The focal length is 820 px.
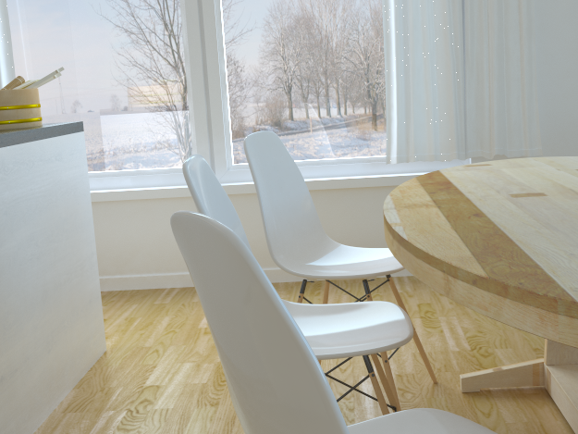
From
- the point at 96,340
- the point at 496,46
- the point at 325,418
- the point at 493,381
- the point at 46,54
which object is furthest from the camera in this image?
the point at 46,54

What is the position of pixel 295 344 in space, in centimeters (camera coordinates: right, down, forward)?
(1, 14, 91)

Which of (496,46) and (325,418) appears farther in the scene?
(496,46)

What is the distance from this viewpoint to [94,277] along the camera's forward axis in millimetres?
3340

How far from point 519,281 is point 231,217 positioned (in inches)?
37.6

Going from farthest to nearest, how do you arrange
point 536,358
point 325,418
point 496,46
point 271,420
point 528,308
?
point 496,46
point 536,358
point 528,308
point 271,420
point 325,418

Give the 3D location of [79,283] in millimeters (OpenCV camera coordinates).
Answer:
(-796, 254, 3159)

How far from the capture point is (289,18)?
168 inches

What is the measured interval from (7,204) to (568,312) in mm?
1883

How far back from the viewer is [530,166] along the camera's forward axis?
2752 mm

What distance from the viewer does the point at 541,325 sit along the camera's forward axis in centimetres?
120

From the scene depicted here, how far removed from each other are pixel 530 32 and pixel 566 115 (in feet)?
1.54

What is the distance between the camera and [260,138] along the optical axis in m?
2.69

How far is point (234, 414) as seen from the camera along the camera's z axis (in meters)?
2.68

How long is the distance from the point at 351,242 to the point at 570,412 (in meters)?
2.09

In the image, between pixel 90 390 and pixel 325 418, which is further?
pixel 90 390

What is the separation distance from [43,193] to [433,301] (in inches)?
73.9

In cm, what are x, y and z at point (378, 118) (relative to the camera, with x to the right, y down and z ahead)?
(48, -52, 432)

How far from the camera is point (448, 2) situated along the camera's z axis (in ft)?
13.1

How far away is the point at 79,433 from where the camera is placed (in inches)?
103

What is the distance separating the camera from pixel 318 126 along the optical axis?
14.3ft

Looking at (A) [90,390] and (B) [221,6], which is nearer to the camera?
(A) [90,390]

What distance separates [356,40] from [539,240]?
9.43 feet
